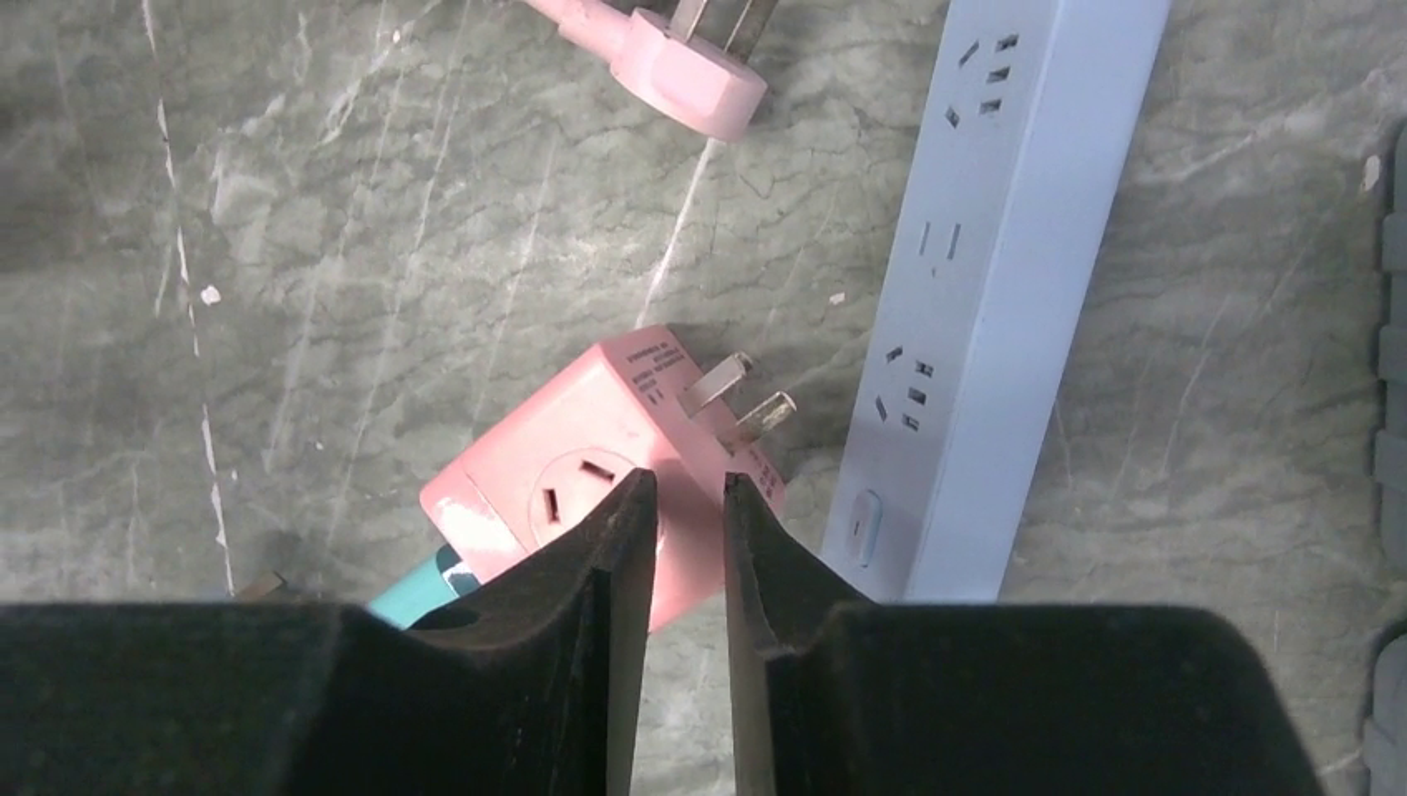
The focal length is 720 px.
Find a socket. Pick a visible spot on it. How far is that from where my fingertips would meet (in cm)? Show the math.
Where the fingertips would meet: at (688, 485), depth ~ 14.9 cm
Socket: at (1042, 67), depth ~ 13.7 cm
Forward = object depth - fingertip depth = 13.7 - 14.9 = -1.2 cm
Right of the fingertips ~ 6.8 cm
Down from the fingertips ~ -8.2 cm
Total distance = sqrt(forward**2 + right**2 + down**2) = sqrt((-1.2)**2 + 6.8**2 + (-8.2)**2) = 10.7 cm
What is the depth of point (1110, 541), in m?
0.197
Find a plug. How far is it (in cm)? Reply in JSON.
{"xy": [628, 413], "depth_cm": 15.3}
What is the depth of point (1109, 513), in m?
0.196
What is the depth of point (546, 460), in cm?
15.9
